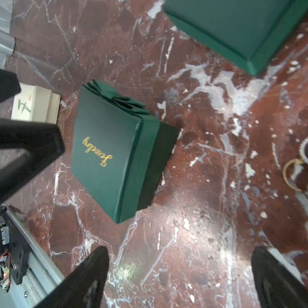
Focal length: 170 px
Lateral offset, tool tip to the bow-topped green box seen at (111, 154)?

Roughly 5.3cm to the left.

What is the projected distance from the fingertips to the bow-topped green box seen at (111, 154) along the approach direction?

Around 5.7cm to go.

